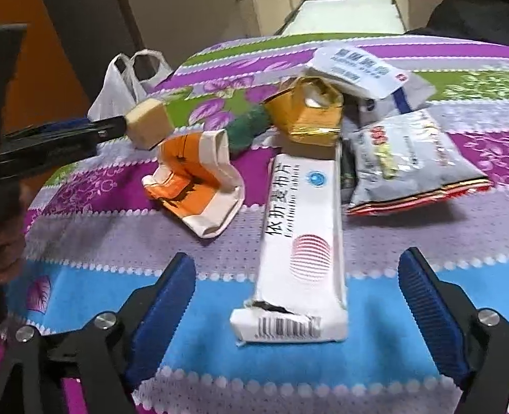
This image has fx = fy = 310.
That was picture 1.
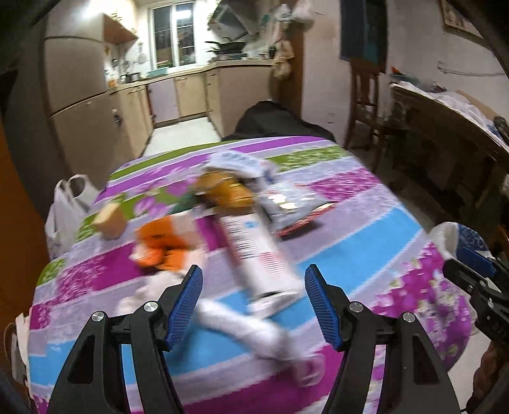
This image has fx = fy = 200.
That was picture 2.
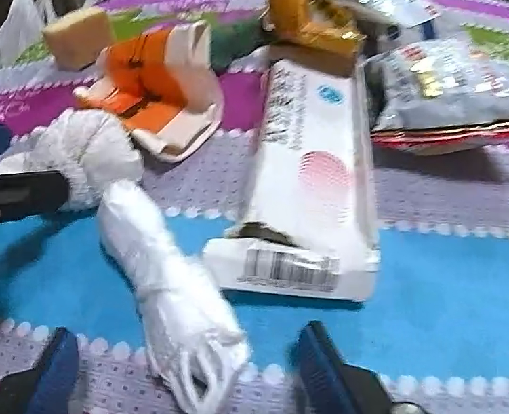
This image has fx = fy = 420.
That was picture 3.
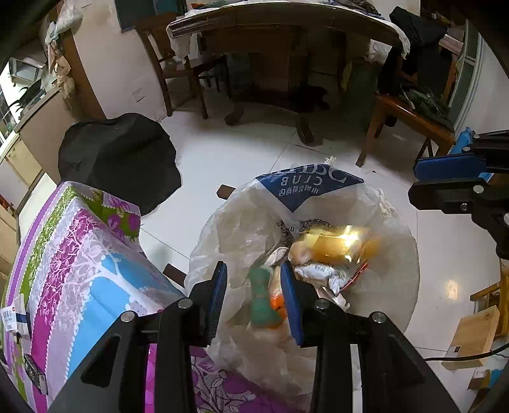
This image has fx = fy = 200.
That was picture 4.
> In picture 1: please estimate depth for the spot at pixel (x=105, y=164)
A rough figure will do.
33 cm
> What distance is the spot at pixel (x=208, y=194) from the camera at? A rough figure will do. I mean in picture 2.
24 cm
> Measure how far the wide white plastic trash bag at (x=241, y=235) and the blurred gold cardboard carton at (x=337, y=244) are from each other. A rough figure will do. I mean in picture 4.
12 cm
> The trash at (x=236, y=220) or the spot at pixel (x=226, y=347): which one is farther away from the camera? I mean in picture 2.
the trash at (x=236, y=220)
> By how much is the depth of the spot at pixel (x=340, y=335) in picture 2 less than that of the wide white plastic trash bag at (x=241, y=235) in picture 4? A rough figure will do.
19 cm
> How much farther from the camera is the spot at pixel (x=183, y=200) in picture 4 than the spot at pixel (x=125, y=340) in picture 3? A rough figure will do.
73 cm
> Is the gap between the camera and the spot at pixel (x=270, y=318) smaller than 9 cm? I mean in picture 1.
no
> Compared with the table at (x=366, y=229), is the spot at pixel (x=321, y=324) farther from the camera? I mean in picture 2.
no
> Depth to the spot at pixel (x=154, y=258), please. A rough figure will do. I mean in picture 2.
21 cm
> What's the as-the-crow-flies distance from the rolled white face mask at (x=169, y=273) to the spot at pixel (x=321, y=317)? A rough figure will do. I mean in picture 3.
5 cm
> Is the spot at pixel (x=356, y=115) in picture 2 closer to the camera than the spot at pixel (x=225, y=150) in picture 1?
no
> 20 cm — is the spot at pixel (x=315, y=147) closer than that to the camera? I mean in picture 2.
no
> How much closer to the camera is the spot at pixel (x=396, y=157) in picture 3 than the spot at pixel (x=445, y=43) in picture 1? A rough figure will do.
13 cm
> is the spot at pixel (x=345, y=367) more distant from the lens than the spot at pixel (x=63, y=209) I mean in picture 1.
no
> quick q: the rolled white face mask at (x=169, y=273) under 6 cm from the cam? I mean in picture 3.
no
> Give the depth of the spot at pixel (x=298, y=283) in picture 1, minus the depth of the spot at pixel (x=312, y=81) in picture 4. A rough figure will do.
-110 cm
